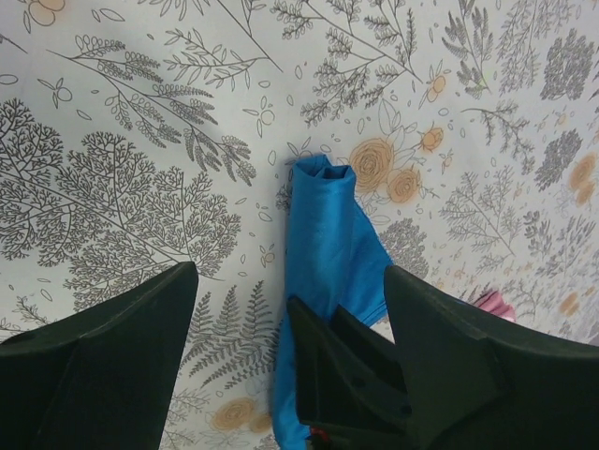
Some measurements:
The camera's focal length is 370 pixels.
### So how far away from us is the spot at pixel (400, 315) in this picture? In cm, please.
~12.8 centimeters

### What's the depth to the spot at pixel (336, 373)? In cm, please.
~21.8 centimeters

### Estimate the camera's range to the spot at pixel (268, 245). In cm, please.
~24.7 centimeters

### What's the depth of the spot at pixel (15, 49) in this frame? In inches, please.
~5.7 inches

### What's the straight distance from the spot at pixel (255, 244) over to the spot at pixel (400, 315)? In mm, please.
~130 millimeters

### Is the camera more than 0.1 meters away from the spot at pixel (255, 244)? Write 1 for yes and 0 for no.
1

